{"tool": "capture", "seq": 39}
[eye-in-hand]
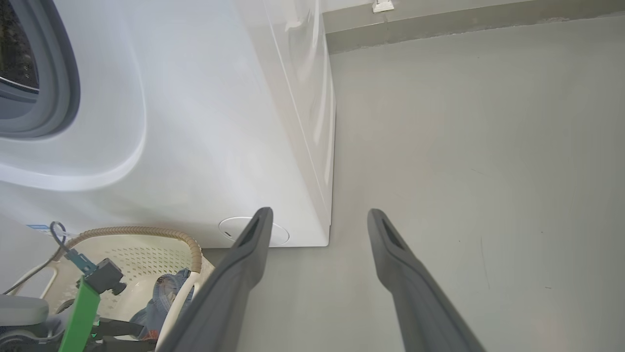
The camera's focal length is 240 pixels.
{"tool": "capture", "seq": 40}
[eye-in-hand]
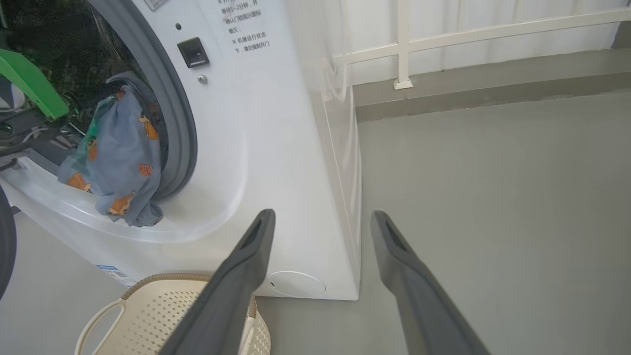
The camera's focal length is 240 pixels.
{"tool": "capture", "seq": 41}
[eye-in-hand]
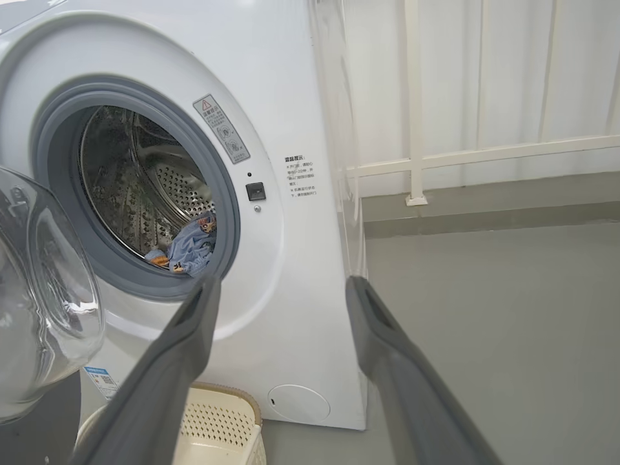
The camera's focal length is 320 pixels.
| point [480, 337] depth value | 67.7 centimetres |
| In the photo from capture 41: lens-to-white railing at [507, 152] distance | 101.7 centimetres |
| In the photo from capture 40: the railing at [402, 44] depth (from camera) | 81.1 centimetres |
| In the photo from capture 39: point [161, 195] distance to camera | 27.2 centimetres |
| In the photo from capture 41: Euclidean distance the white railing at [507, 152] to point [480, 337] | 62.6 centimetres |
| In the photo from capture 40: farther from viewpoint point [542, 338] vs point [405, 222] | point [405, 222] |
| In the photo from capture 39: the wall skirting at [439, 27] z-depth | 72.7 centimetres |
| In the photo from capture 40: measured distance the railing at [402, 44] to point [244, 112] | 79.9 centimetres |
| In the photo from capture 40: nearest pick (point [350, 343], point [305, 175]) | point [305, 175] |
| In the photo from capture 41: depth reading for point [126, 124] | 62.1 centimetres |
